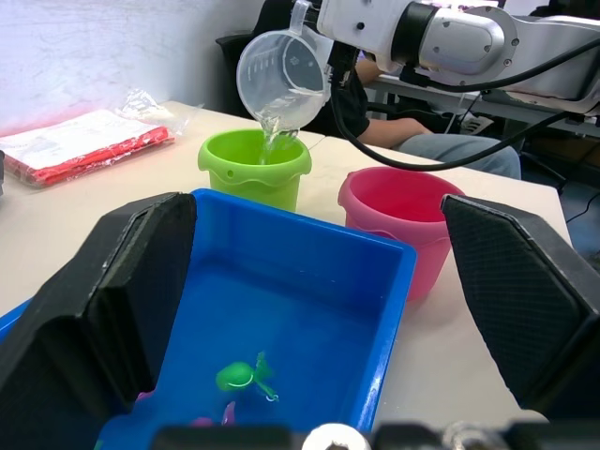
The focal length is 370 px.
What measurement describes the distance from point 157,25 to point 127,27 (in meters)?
0.078

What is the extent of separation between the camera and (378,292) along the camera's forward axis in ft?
0.948

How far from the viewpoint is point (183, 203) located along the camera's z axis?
0.288 ft

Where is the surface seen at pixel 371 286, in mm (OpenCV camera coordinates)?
(57, 49, 289)

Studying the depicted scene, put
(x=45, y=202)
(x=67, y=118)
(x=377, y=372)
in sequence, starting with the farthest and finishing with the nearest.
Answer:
(x=67, y=118)
(x=45, y=202)
(x=377, y=372)

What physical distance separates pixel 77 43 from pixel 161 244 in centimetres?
74.7

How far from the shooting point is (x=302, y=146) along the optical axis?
37.6cm

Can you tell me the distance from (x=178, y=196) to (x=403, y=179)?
29.1cm

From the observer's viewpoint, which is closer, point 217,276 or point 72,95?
point 217,276

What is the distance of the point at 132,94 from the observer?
753mm

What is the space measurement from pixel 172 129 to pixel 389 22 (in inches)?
18.63

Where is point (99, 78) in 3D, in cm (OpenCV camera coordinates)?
(-37.6, -27.5, 69.3)

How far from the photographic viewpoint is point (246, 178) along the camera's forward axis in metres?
0.336

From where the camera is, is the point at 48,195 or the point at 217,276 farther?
the point at 48,195

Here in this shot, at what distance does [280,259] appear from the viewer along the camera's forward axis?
31.5cm

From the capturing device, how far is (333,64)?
0.989 feet

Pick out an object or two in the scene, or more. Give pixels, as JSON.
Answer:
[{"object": "clear cup", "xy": [280, 79]}]

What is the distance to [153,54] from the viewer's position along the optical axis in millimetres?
776
